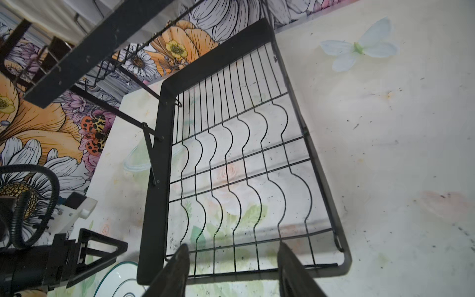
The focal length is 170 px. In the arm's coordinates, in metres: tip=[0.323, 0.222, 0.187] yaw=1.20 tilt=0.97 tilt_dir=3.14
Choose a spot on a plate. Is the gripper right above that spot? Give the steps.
Plate: pixel (117, 285)
Spot straight below the gripper: (288, 242)
Error right in the image: about -0.369 m
Error up in the image: about -0.080 m
Image right, in the arm's axes = (cos(yaw), sin(yaw)) = (cos(1.20), sin(1.20)) = (0.362, 0.932)
Image up, in the arm's axes = (-sin(yaw), cos(yaw)) = (-0.932, 0.362)
Move = error right * image right + error up * image up = -0.369 * (0.362, 0.932) + (-0.080) * (-0.932, 0.362) = (-0.059, -0.373) m
New position = tip + move = (0.323, 0.222) + (-0.059, -0.373) = (0.264, -0.151) m
Length of the move = sqrt((-0.059)^2 + (-0.373)^2) = 0.378 m
Lined up (within 0.02 m)? 0.378 >= 0.02, so no
